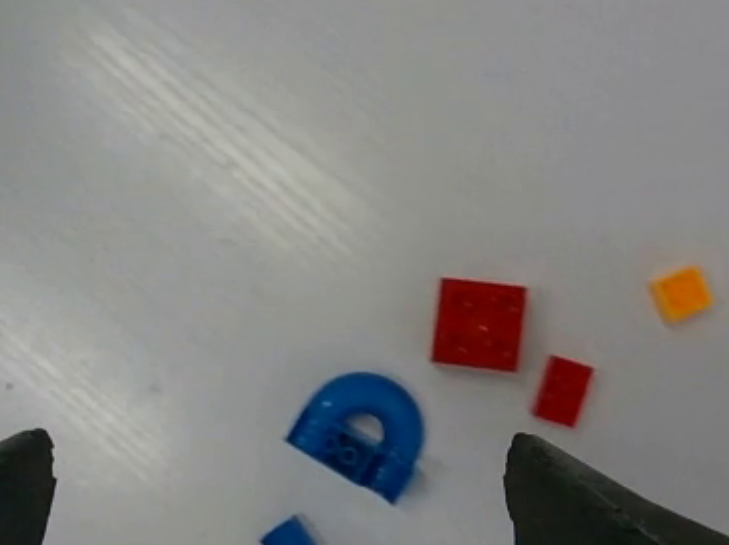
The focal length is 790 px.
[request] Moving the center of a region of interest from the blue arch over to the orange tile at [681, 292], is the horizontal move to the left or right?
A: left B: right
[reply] B: right
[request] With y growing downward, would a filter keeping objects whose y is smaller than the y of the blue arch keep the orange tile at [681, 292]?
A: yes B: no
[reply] A: yes
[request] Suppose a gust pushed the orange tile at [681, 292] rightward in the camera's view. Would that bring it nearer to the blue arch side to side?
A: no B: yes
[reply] A: no
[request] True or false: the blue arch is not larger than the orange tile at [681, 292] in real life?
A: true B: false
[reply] B: false
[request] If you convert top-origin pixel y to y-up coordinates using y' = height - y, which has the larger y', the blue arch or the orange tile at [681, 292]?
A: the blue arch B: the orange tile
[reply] B: the orange tile
